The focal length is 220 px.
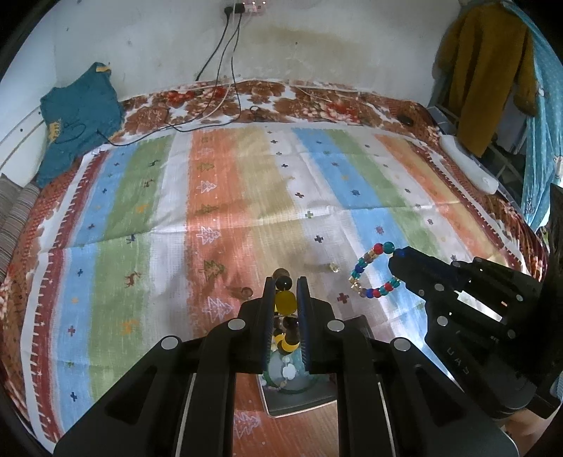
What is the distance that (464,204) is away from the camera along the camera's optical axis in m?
0.57

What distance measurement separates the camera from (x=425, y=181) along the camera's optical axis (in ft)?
1.99

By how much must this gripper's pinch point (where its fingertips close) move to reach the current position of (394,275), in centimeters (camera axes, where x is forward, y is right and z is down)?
(2.0, 8.5, -0.1)

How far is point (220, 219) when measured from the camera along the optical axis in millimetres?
385

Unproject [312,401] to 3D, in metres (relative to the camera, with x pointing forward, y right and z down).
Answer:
(0.212, 0.035, 0.217)

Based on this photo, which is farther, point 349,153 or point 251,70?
point 251,70

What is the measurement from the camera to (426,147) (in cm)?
81.2

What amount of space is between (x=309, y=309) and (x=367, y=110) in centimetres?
103.7

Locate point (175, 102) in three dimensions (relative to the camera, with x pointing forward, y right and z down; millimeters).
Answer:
(679, -446, -525)

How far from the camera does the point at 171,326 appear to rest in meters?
0.25

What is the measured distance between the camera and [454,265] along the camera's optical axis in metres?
0.12

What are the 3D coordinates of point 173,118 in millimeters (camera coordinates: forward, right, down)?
(623, -402, -408)

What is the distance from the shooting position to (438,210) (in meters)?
0.52

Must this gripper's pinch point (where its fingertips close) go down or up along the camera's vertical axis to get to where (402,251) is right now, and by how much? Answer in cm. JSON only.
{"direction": "up", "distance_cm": 1.9}

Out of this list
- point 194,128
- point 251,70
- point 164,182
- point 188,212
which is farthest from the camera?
point 251,70

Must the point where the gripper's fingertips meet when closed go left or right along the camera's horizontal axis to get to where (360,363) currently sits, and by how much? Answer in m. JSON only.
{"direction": "right", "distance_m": 0.024}

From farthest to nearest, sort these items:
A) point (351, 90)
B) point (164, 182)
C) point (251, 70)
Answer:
point (351, 90), point (251, 70), point (164, 182)

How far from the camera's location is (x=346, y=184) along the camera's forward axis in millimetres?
506

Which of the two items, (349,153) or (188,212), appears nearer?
(188,212)

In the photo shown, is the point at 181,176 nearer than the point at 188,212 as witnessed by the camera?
No

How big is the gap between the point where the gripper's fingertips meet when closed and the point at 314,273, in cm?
22.2

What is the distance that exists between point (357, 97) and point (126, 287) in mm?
1148

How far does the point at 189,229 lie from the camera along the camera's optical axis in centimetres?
36.0

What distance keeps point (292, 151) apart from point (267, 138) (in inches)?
3.83

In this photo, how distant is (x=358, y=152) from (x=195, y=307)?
0.63 meters

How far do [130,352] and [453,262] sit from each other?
0.38 meters

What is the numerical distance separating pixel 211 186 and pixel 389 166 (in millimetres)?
528
